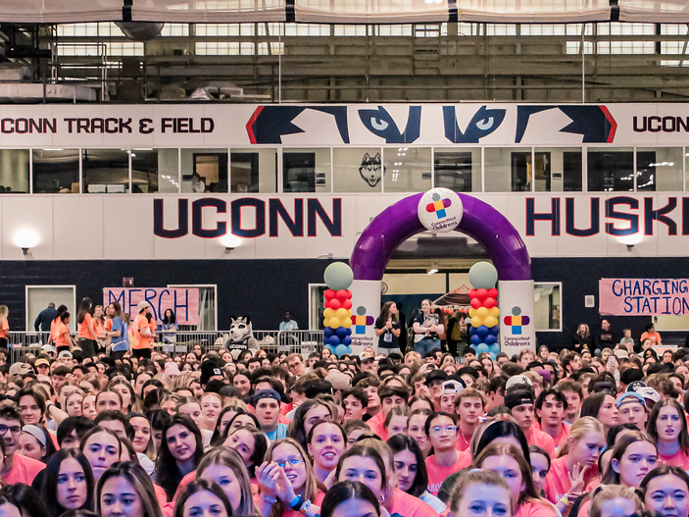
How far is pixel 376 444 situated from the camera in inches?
246

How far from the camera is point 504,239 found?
22812 millimetres

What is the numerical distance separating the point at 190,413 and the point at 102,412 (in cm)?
99

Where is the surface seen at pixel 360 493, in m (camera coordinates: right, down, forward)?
(0.06, 0.98, 5.12)

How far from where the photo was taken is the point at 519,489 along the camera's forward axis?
6218mm

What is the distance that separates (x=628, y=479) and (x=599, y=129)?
2326cm

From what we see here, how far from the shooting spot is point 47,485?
667cm

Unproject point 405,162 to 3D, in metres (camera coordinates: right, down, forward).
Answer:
(1.46, -2.27, 29.63)

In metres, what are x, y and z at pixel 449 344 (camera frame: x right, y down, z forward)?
(2.15, 1.77, 25.24)

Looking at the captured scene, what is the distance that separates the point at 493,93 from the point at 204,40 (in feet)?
24.2

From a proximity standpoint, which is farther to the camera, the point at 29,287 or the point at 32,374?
the point at 29,287

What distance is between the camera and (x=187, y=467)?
8.29 metres

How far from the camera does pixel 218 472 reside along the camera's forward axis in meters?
5.95

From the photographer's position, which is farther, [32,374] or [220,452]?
[32,374]

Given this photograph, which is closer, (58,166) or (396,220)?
(396,220)

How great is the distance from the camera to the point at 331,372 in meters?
14.4

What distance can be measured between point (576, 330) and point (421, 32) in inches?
329

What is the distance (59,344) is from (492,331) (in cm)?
872

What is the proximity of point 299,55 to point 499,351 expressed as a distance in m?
11.7

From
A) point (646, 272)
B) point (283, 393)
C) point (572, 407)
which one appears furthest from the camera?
point (646, 272)

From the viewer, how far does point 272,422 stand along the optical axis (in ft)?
33.4

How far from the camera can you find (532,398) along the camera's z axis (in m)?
9.77

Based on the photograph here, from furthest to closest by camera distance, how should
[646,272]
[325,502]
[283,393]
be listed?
[646,272], [283,393], [325,502]
